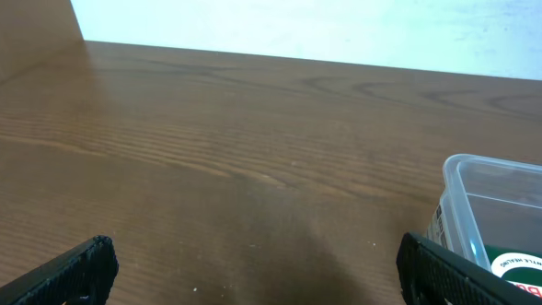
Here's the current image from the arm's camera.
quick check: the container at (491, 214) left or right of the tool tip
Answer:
Looks like right.
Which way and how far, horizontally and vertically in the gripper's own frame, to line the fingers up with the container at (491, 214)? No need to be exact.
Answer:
Move the gripper 19 centimeters to the right and 8 centimeters down.
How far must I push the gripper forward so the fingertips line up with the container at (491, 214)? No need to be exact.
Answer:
12 centimeters in the pointing direction.
